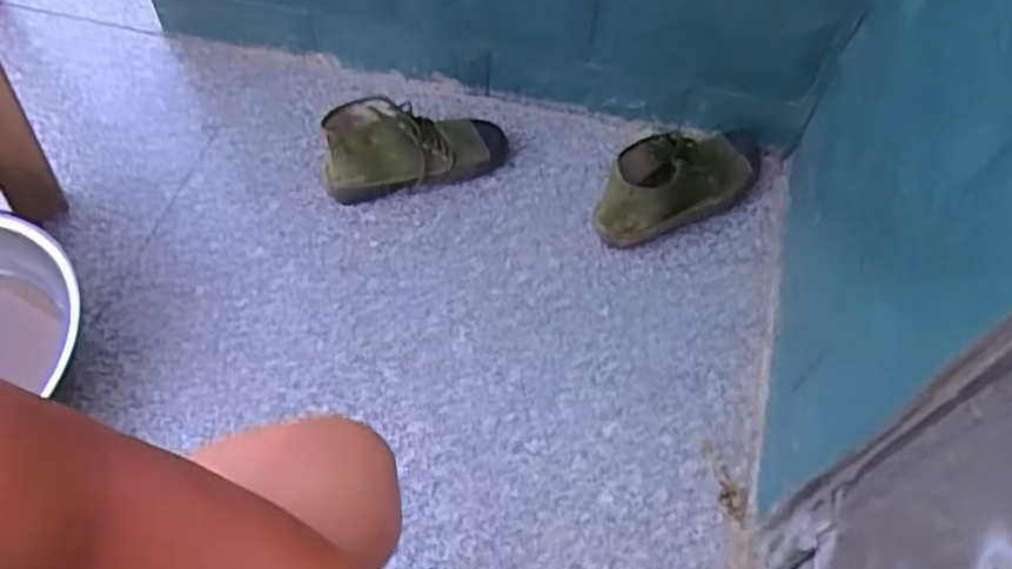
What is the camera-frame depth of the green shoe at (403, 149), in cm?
106.5
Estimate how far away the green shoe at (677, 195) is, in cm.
102.6
